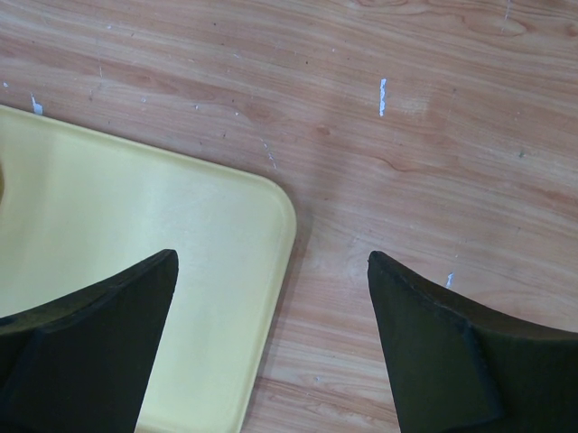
If I drew a straight line from pixel <330, 305> to pixel <82, 271>, how long would it be, in cm? Format: JSON
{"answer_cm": 19}
What depth would a depth sensor at the camera report for pixel <82, 271>, in cm? Format: JSON
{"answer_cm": 27}
How far does pixel <261, 404> lie from the point of view of this shot, in cm? Format: JSON
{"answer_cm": 27}
Can you tell how far pixel <218, 25> is from the camera, in cm? Format: JSON
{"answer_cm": 25}
What's the distance from my viewpoint to pixel <220, 15>, in cm? Format: JSON
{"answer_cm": 25}
